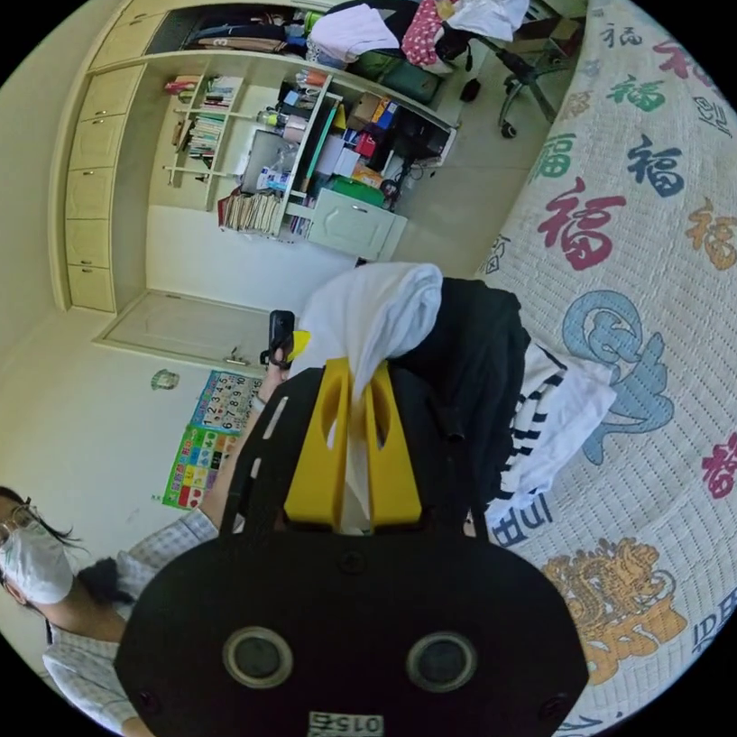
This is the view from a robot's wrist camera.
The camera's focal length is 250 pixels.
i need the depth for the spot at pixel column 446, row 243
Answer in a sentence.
The spot at pixel column 446, row 243 sits about 1.52 m away.
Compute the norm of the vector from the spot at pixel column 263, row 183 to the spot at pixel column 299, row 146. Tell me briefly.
Roughly 0.49 m.
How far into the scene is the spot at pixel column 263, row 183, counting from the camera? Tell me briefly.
Around 1.80 m.
